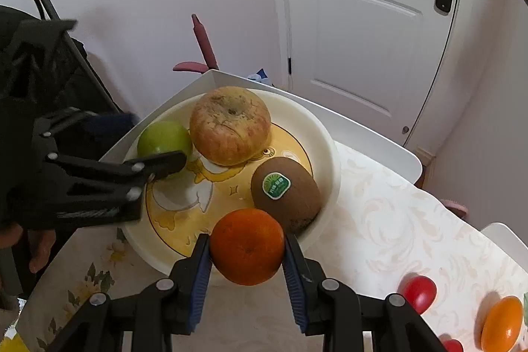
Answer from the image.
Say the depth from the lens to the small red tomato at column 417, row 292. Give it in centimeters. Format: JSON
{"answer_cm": 11.9}
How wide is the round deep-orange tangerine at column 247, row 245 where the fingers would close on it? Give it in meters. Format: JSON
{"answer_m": 0.036}
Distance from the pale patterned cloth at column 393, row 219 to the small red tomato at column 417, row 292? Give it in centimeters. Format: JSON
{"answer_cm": 7.2}
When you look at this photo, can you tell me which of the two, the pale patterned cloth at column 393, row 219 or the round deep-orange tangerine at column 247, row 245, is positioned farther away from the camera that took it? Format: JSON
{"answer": "pale patterned cloth"}
